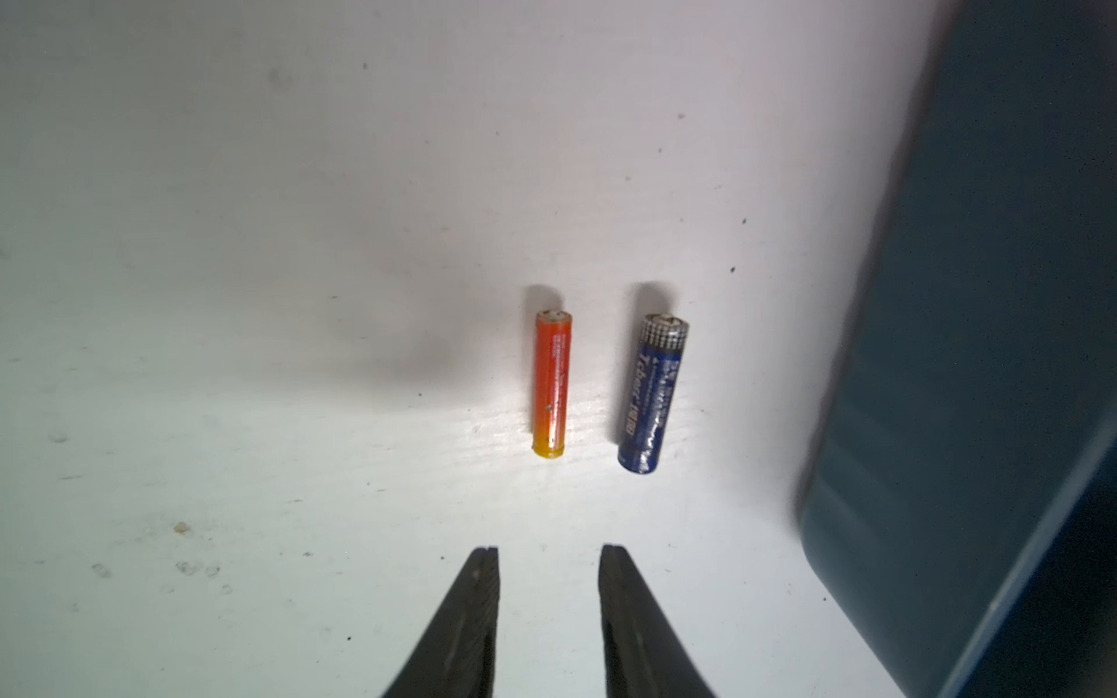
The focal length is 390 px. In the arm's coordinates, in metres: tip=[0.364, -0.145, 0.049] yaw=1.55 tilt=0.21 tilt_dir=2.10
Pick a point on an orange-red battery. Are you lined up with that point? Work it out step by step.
Orange-red battery: at (552, 321)
Spot straight below the gripper: (533, 461)
Error right in the picture: about 0.006 m
Error up in the picture: about 0.048 m
Picture right, in the arm's axes = (cos(yaw), sin(yaw)) = (cos(1.55), sin(1.55)) = (0.021, 1.000)
Picture up, in the arm's axes = (-sin(yaw), cos(yaw)) = (-1.000, 0.021)
Move = error right * picture right + error up * picture up = 0.006 * (0.021, 1.000) + 0.048 * (-1.000, 0.021) = (-0.048, 0.007) m
New position = tip + move = (0.364, -0.145) + (-0.048, 0.007) = (0.316, -0.138) m
Length of the move = sqrt((-0.048)^2 + 0.007^2) = 0.049 m
Lined up (within 0.02 m)? 0.049 >= 0.02, so no
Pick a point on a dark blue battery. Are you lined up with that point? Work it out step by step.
Dark blue battery: at (665, 330)
Spot straight below the gripper: (533, 461)
Error right in the picture: about 0.037 m
Error up in the picture: about 0.046 m
Picture right, in the arm's axes = (cos(yaw), sin(yaw)) = (cos(1.55), sin(1.55)) = (0.021, 1.000)
Picture up, in the arm's axes = (-sin(yaw), cos(yaw)) = (-1.000, 0.021)
Move = error right * picture right + error up * picture up = 0.037 * (0.021, 1.000) + 0.046 * (-1.000, 0.021) = (-0.045, 0.038) m
New position = tip + move = (0.364, -0.145) + (-0.045, 0.038) = (0.319, -0.107) m
Length of the move = sqrt((-0.045)^2 + 0.038^2) = 0.059 m
Lined up (within 0.02 m)? 0.059 >= 0.02, so no
